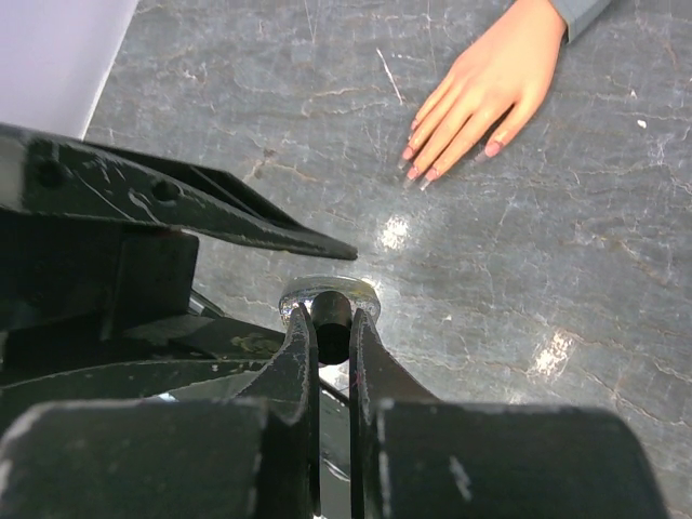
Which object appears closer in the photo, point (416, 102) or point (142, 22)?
point (416, 102)

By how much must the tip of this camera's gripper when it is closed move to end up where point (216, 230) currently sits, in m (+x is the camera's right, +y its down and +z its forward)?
(-0.044, -0.031, 0.003)

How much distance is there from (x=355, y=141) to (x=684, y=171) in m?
0.290

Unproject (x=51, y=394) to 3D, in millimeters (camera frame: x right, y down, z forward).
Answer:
(-90, 41, 128)

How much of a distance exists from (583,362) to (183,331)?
0.339 meters

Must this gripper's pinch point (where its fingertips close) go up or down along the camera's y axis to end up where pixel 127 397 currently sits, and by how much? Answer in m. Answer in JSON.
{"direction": "down", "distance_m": 0.027}

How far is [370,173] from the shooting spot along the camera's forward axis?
435 mm

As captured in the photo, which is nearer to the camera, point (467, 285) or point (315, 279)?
point (315, 279)

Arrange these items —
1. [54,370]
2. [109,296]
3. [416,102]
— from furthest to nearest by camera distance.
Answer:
[416,102] → [109,296] → [54,370]

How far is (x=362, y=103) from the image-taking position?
17.33 inches

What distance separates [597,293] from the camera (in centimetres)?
36.1

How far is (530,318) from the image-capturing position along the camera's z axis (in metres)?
0.378

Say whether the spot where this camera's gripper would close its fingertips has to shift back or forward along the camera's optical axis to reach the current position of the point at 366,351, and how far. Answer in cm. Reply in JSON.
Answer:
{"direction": "back", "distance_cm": 4.6}

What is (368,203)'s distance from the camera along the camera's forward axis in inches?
17.08

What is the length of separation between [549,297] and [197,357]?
32.2cm

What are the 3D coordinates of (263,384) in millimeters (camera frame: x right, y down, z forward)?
(-16, 25, 85)

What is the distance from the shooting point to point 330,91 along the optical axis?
453mm

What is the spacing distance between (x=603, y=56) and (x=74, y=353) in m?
0.442

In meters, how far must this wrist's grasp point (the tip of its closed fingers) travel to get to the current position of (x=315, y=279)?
0.034

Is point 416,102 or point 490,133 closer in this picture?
point 490,133

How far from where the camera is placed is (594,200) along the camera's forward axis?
364 millimetres

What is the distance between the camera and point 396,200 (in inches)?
16.70

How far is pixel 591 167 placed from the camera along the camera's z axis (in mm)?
366

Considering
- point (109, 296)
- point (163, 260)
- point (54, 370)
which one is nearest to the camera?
point (54, 370)

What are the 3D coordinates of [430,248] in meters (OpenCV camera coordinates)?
(0.084, -0.012, 0.411)

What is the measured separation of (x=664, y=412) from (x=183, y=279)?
0.384 meters

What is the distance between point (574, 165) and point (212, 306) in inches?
15.84
